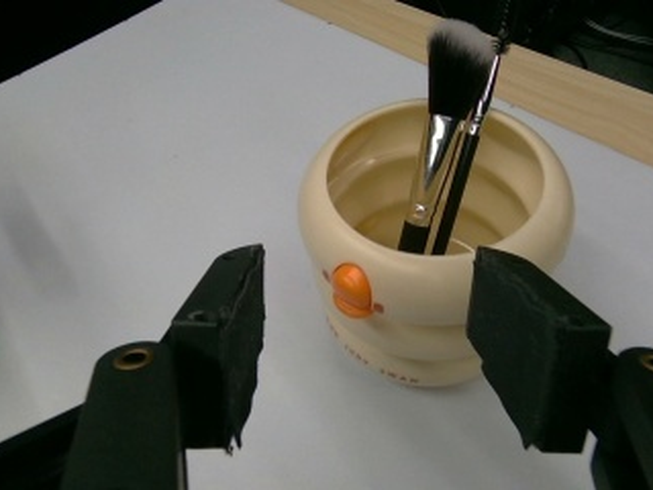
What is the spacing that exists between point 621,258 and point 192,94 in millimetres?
338

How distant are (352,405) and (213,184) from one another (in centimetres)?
18.2

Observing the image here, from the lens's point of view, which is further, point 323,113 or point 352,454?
point 323,113

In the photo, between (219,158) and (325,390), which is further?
(219,158)

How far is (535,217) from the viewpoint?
5.84 inches

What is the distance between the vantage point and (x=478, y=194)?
0.22m

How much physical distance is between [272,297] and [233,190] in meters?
0.09

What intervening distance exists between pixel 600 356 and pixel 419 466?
0.479ft

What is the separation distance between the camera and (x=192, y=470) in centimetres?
20.6

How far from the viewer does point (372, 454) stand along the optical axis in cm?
19.8

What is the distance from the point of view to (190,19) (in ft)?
1.51

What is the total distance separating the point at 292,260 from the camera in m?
0.27

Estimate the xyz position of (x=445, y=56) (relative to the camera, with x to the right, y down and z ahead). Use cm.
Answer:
(4.4, -7.0, 16.5)

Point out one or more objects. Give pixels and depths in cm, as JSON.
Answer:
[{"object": "cream pot", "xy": [433, 268], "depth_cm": 14.1}, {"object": "orange emblem", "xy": [352, 286], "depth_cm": 14.8}, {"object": "makeup brush", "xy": [443, 123], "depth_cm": 17.4}]

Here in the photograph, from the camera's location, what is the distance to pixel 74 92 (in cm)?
41.2

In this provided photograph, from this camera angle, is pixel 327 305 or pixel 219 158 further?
pixel 219 158

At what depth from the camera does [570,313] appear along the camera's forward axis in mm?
71

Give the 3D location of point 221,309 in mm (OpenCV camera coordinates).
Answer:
(-18, 11, 74)
